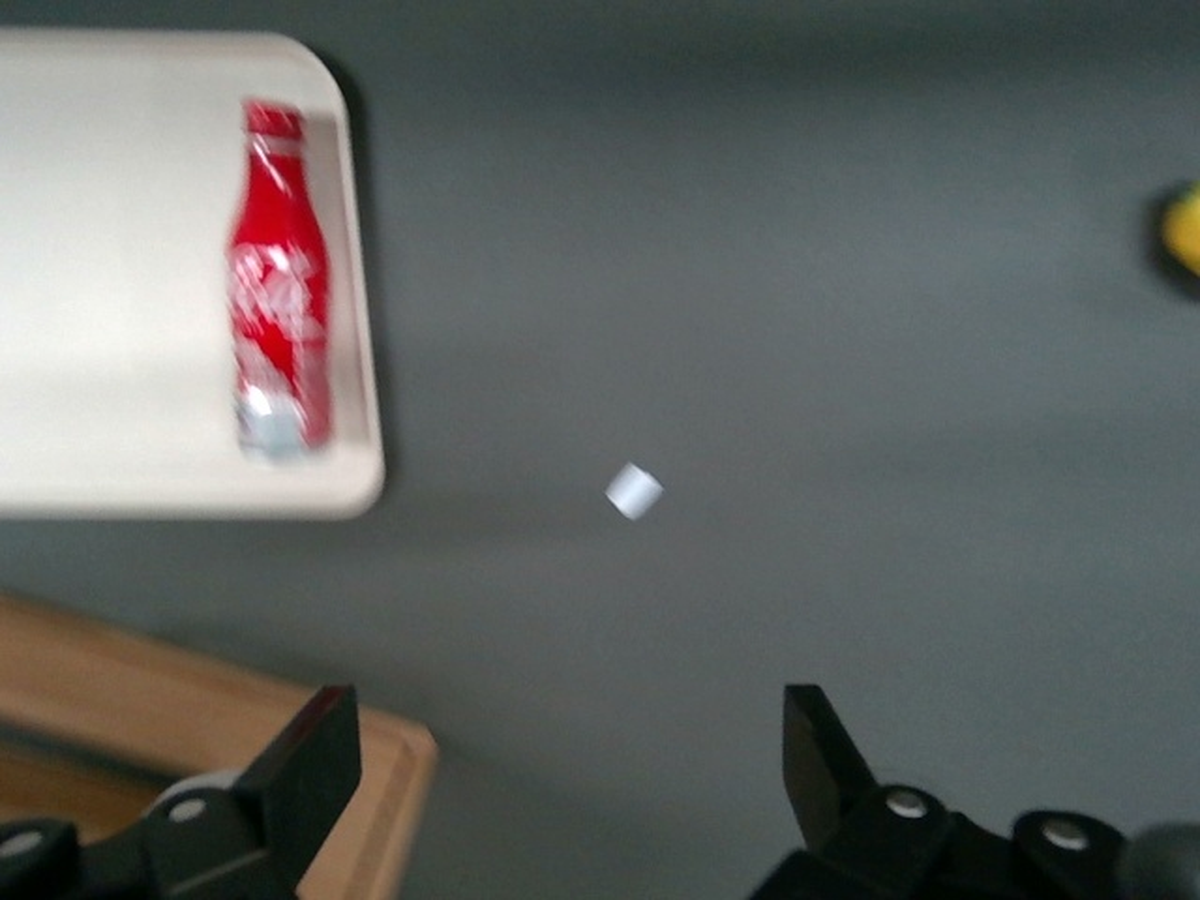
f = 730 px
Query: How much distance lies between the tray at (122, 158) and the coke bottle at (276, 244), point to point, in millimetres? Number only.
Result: 115
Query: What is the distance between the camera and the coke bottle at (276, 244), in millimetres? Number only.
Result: 369
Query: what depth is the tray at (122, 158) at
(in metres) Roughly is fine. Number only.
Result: 0.39
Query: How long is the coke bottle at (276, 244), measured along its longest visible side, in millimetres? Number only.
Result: 185
